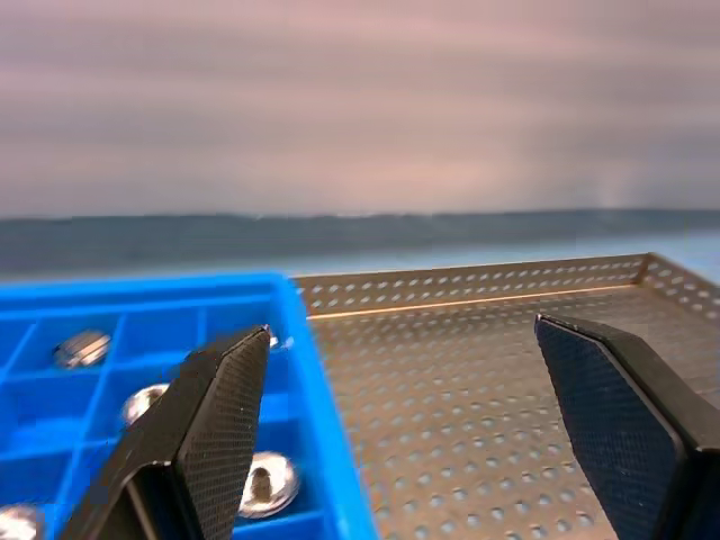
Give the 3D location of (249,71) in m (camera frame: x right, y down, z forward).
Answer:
(-0.122, -0.225, 0.488)

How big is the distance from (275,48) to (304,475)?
0.44 m

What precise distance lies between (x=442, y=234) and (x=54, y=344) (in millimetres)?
459

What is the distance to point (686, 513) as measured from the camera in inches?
2.38

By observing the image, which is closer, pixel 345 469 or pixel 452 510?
pixel 345 469

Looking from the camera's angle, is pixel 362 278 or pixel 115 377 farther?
pixel 362 278

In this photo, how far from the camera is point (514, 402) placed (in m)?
0.32

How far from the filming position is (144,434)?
62 mm

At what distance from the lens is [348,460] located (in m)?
0.19

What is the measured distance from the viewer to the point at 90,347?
0.27 metres

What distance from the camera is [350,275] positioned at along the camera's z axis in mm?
397

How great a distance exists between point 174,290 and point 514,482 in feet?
0.80

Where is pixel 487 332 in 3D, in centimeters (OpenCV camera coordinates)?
(11.4, 5.3, 39.4)

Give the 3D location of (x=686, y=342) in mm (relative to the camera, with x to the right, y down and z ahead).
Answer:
(302, 64, 403)

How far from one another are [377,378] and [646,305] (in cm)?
32.2

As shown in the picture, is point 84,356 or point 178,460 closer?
point 178,460

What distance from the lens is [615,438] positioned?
0.07 meters

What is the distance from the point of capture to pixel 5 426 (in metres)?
0.24

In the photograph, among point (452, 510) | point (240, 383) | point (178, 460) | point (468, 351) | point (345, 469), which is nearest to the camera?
point (178, 460)

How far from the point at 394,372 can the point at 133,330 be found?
0.18m

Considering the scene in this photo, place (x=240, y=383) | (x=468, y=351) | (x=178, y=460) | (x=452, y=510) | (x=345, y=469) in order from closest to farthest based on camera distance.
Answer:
(x=178, y=460) < (x=240, y=383) < (x=345, y=469) < (x=452, y=510) < (x=468, y=351)

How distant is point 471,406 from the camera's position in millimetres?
312

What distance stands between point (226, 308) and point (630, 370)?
272 millimetres
